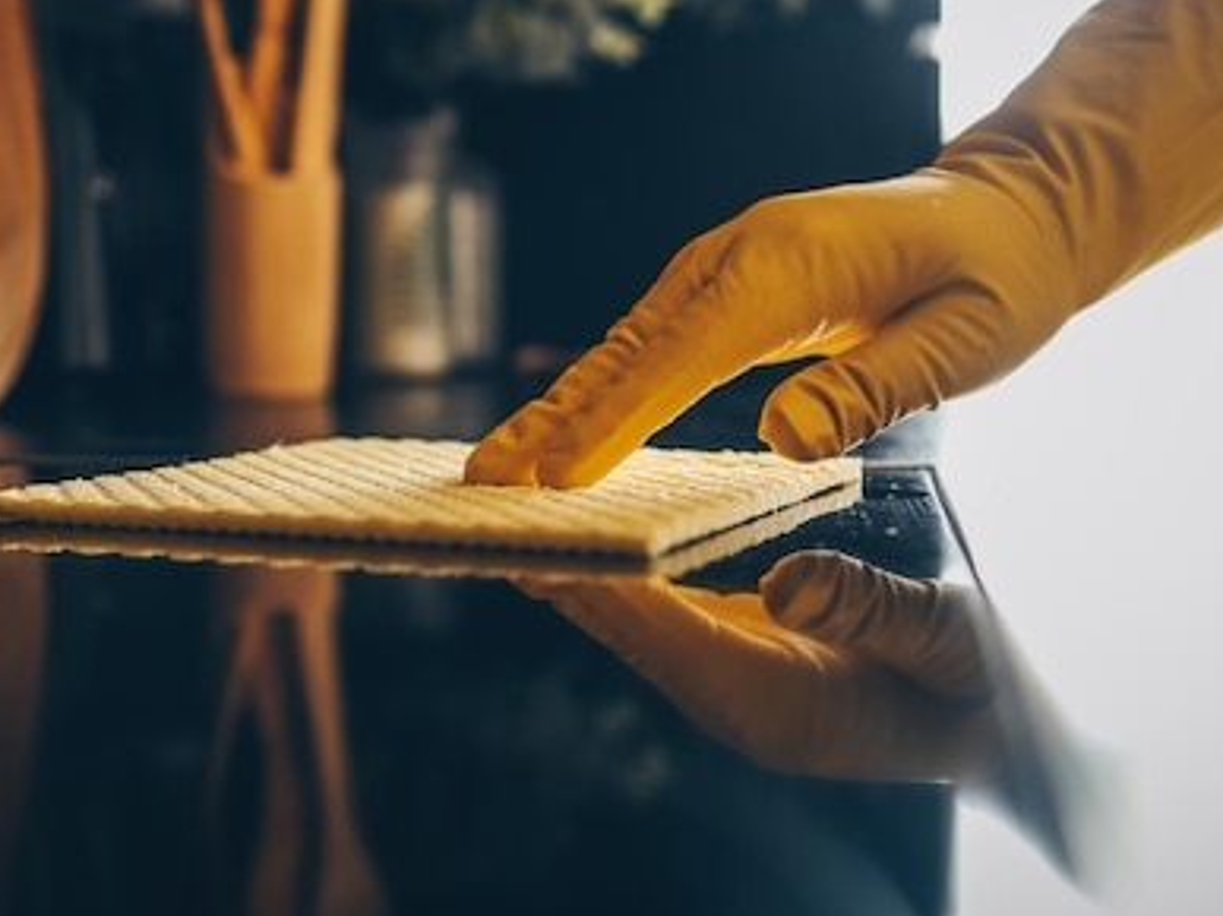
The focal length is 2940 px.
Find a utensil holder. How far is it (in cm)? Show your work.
Location: (273, 282)
Opposite edges: (270, 396), (273, 175)
Size in pixels = sqrt((273 - 270)^2 + (396 - 175)^2) = 221 px
True size: about 9.0 cm
Depth = focal length * true size / size in pixels = 2940 * 9.0 / 221 = 119.7 cm
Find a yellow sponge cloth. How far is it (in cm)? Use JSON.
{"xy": [437, 500], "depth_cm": 78.1}
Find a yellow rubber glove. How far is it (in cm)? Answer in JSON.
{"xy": [955, 238], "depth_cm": 85.2}
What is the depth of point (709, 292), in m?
0.817
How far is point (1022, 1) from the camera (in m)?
1.274
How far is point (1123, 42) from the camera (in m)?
0.890
